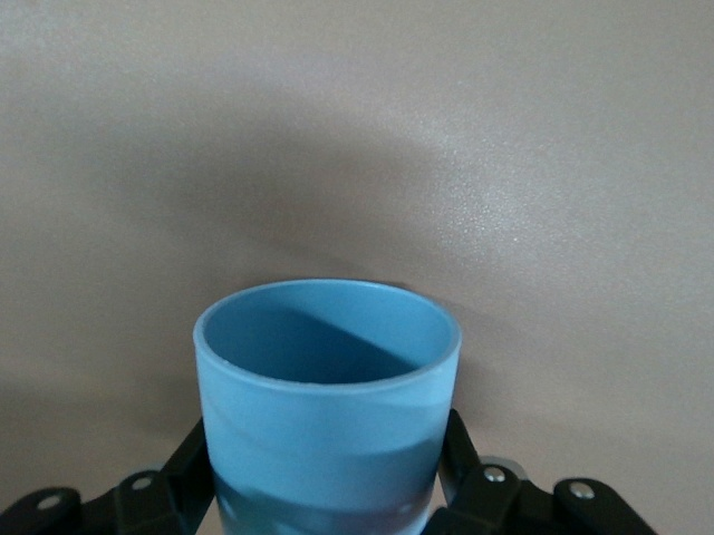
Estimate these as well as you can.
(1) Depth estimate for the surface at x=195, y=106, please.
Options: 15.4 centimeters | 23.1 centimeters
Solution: 15.4 centimeters
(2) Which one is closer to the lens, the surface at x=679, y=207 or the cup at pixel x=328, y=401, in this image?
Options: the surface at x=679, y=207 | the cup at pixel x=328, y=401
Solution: the cup at pixel x=328, y=401
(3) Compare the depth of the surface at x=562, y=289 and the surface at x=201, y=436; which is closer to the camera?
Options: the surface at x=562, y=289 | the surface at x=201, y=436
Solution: the surface at x=201, y=436
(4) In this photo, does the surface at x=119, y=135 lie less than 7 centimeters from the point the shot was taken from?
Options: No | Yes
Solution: No
